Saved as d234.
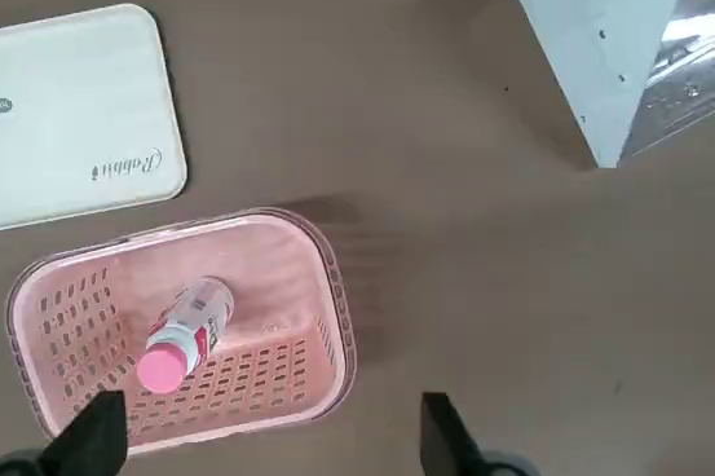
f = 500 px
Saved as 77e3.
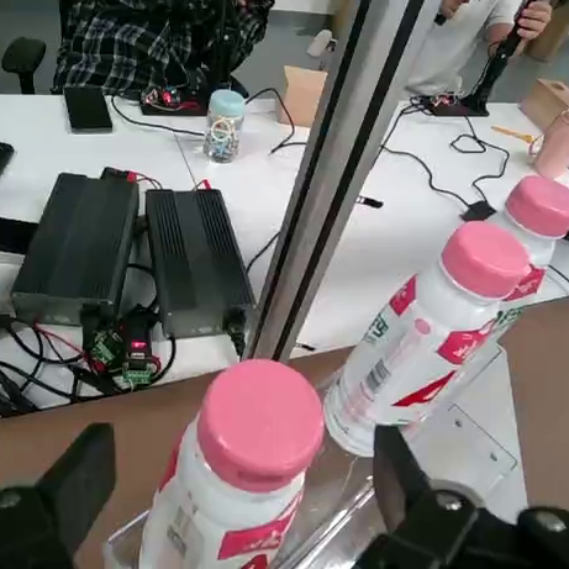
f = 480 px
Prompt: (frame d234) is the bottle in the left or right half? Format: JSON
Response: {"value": "left"}

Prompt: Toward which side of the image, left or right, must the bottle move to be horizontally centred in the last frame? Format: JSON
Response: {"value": "left"}

